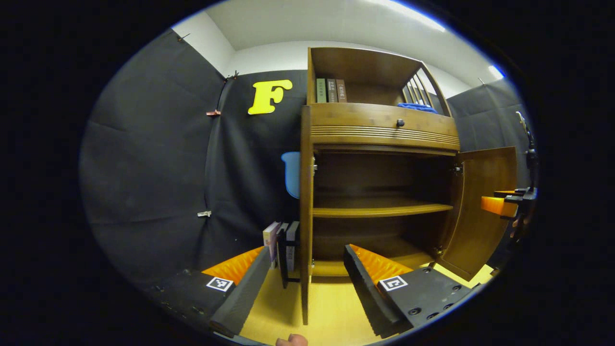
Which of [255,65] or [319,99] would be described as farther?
[255,65]

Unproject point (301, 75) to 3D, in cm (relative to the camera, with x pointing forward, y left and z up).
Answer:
(90.2, 4.5, 82.6)

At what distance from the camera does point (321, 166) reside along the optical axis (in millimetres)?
802

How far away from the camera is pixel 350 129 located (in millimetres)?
424

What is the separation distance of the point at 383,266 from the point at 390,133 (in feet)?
1.43

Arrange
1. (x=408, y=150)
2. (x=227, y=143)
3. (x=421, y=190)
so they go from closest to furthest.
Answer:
(x=408, y=150) < (x=421, y=190) < (x=227, y=143)

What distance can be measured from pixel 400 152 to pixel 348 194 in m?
0.41

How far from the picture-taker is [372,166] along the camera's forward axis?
769mm

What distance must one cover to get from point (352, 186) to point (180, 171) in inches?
36.36

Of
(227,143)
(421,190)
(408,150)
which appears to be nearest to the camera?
(408,150)

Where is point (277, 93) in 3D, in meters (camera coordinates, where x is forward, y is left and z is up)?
(0.890, 0.201, 0.628)

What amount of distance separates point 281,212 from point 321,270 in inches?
19.03

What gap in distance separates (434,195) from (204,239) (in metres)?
1.31

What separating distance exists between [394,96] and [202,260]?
1752mm

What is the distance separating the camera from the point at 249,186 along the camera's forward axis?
893 mm

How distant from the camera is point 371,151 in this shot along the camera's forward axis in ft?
1.46

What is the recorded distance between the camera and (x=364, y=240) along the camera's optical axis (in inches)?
29.28

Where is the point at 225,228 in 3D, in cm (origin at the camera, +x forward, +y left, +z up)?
(87.5, 55.3, -40.3)

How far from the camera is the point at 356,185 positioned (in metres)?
0.78

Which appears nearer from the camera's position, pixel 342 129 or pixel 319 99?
pixel 342 129

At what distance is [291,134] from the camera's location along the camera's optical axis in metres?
0.88

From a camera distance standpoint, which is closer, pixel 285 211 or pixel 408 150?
pixel 408 150

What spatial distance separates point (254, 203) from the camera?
899 mm
